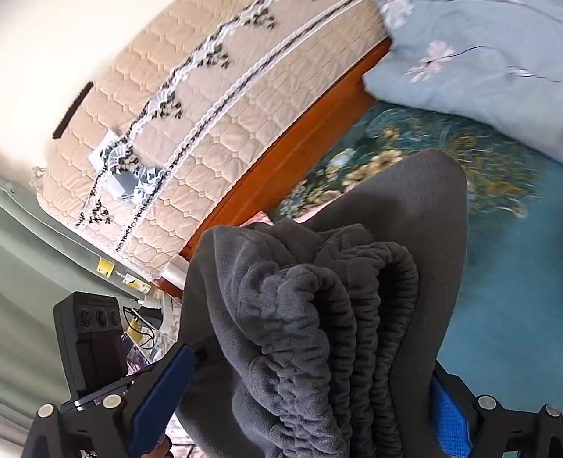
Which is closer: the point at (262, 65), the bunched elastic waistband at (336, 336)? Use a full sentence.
Between the point at (262, 65) and the bunched elastic waistband at (336, 336), the lens is nearest to the bunched elastic waistband at (336, 336).
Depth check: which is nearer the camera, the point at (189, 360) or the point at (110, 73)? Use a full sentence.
In this photo, of the point at (189, 360) and the point at (110, 73), the one closer to the camera is the point at (189, 360).
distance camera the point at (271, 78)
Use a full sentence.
The point at (271, 78) has a depth from the camera of 60.4 cm.
